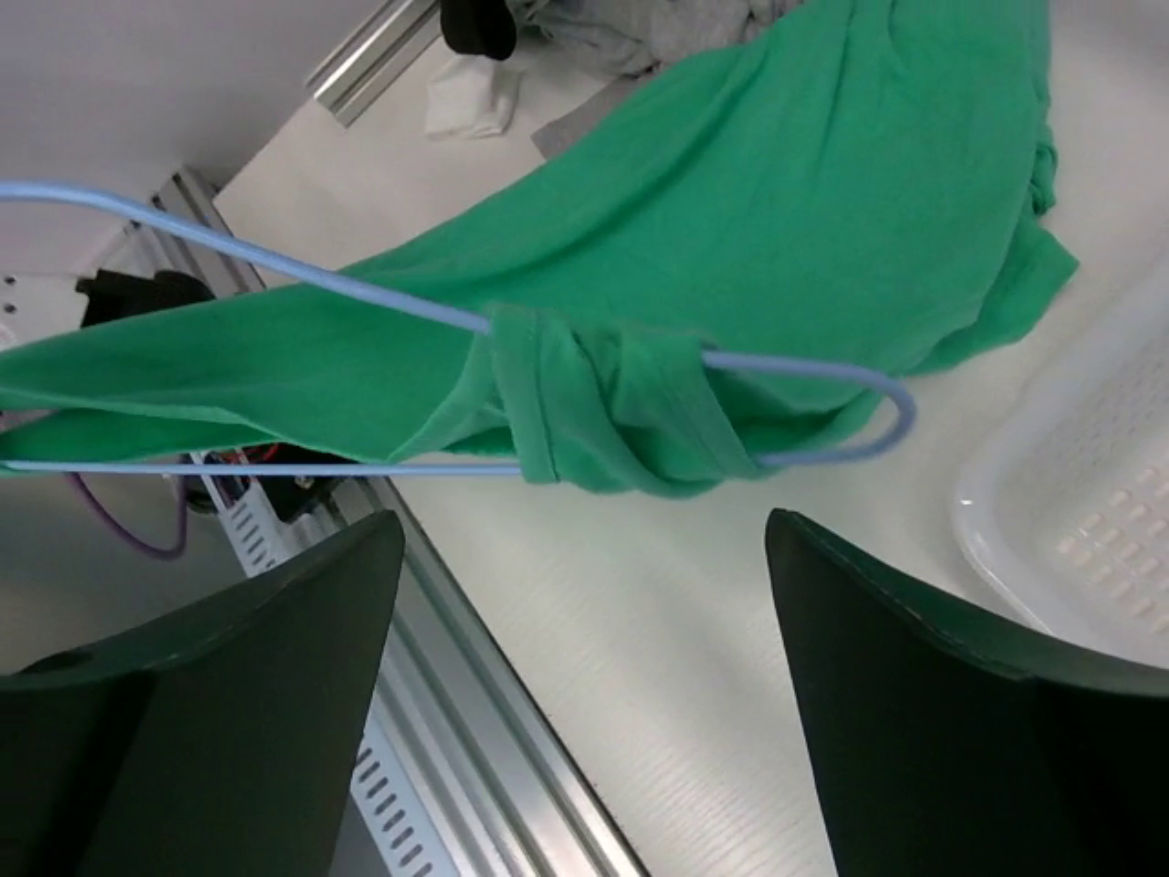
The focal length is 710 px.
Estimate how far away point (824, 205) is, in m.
0.39
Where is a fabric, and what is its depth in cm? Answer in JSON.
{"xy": [472, 92], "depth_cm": 53.1}
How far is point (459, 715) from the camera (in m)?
0.42
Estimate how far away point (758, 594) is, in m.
0.38
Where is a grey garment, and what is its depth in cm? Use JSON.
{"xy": [627, 37], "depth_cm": 46.9}
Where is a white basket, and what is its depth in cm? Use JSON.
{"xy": [1062, 510], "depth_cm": 32.9}
